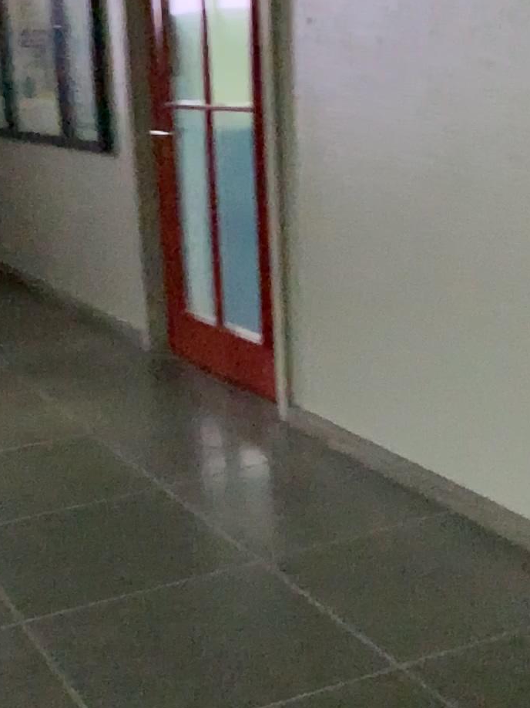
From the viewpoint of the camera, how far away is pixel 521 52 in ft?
10.1

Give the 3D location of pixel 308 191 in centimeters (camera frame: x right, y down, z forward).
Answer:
(14, -54, 415)

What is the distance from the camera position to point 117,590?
10.5 ft

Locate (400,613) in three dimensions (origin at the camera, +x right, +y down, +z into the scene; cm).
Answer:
(33, 64, 301)

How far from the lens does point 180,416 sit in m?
4.61

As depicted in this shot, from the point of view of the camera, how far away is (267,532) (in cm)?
351

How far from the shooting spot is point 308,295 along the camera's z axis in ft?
14.0

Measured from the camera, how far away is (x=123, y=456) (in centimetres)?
419

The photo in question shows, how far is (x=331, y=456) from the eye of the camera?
13.4 ft

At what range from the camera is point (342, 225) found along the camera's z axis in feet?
13.0

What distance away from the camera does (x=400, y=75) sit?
3.55 meters
